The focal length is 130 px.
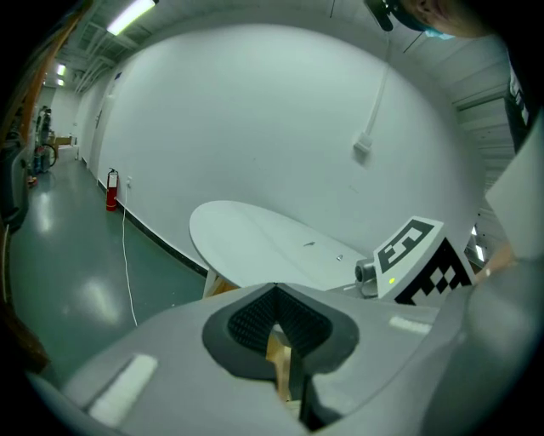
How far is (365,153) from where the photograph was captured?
0.595 m

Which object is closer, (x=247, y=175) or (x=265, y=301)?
(x=265, y=301)

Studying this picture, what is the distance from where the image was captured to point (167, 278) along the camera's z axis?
0.742 metres

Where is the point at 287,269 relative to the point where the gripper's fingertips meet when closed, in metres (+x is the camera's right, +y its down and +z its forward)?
(0.024, 0.054, 0.158)

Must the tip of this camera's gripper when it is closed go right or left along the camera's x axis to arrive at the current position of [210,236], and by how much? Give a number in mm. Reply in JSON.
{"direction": "left", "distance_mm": 141}

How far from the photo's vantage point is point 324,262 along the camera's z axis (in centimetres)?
37.4

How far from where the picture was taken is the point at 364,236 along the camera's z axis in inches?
28.26

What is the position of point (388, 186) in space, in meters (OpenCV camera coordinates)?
(0.713, -0.211, 0.620)

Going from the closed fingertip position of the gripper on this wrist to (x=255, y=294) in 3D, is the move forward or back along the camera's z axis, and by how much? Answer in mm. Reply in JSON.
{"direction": "back", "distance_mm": 24}

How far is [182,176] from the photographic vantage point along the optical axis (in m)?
0.757

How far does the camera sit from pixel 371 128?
1.785 ft

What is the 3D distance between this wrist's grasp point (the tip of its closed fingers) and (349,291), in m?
0.082

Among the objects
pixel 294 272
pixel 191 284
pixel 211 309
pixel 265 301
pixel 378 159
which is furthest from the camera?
pixel 191 284

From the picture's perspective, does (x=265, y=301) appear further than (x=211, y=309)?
Yes

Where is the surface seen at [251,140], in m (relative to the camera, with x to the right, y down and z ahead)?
(-0.125, -0.456, 0.655)

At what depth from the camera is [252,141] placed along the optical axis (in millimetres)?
657

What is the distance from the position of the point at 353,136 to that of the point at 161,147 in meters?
1.309

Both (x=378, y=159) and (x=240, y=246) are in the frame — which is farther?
(x=378, y=159)

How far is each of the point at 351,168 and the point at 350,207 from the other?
8.89 inches

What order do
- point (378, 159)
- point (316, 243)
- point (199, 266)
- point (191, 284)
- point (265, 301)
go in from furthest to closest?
1. point (199, 266)
2. point (191, 284)
3. point (378, 159)
4. point (316, 243)
5. point (265, 301)

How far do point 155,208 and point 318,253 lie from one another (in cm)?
124.4

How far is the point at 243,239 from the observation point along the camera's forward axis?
0.304m

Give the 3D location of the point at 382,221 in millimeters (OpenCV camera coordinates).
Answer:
(699, 11, 680)

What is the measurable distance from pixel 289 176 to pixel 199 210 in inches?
20.08

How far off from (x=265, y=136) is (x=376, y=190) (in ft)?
2.361

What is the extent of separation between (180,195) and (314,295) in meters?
1.019

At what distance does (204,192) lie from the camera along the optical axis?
76.7cm
